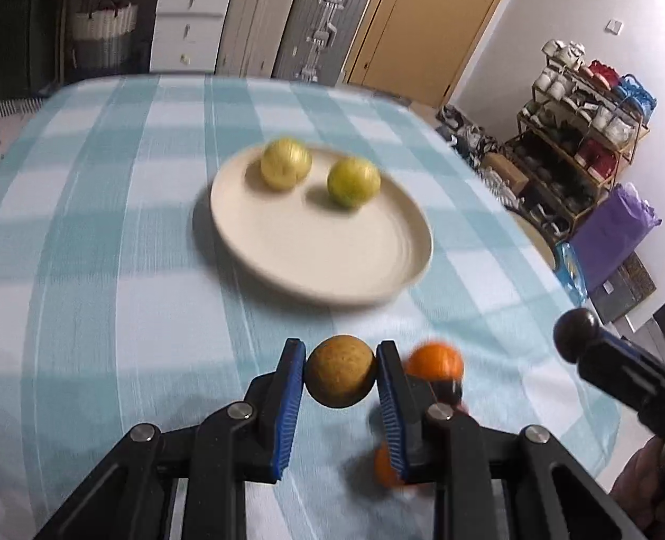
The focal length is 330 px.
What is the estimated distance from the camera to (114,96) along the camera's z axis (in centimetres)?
34.9

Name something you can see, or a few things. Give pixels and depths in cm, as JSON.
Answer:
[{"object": "brownish-yellow round fruit", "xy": [341, 372], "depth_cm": 11.0}, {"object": "shoe rack", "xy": [582, 145], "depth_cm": 120.2}, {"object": "purple bag", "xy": [613, 229], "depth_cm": 106.3}, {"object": "table", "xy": [83, 278], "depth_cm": 18.7}, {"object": "cream plate", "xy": [319, 250], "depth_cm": 27.2}]

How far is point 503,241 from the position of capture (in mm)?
395

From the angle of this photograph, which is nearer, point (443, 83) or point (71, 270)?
point (71, 270)

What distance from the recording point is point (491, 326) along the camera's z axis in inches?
11.15

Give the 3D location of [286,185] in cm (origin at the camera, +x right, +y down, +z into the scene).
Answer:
(-4.3, -7.8, 29.0)

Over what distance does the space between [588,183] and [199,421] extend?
1912 mm

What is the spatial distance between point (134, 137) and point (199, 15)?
1349 millimetres

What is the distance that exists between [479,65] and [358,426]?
274.6cm

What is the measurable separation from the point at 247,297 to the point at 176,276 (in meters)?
0.056

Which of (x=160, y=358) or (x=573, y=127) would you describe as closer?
(x=160, y=358)

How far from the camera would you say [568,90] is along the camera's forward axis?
1.178 metres

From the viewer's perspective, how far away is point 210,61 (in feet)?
4.247

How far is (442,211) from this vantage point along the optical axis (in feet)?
1.265

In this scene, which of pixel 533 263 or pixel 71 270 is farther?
pixel 533 263

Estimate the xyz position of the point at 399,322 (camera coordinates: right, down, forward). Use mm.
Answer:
(53, 42, 253)

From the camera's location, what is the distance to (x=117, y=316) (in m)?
0.182

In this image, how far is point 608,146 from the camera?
3.493 ft
